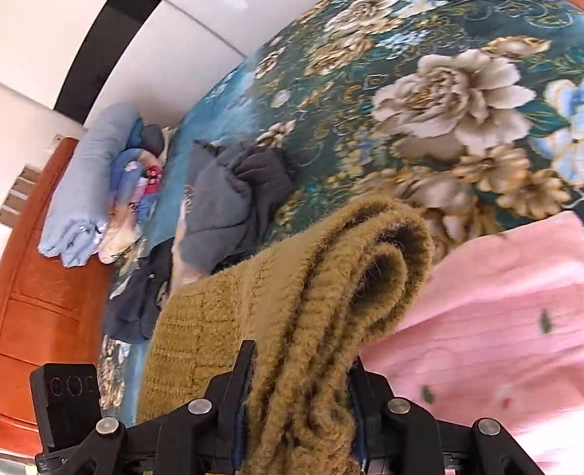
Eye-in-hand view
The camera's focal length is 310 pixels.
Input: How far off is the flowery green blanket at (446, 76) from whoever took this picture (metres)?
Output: 0.412 m
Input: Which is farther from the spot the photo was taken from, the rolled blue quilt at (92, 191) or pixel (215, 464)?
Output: the rolled blue quilt at (92, 191)
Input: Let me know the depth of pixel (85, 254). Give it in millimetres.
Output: 1166 mm
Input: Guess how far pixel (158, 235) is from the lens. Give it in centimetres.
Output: 102.9 cm
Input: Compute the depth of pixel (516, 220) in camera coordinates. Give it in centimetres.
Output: 26.9 cm
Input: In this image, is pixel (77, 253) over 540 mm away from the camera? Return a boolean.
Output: true
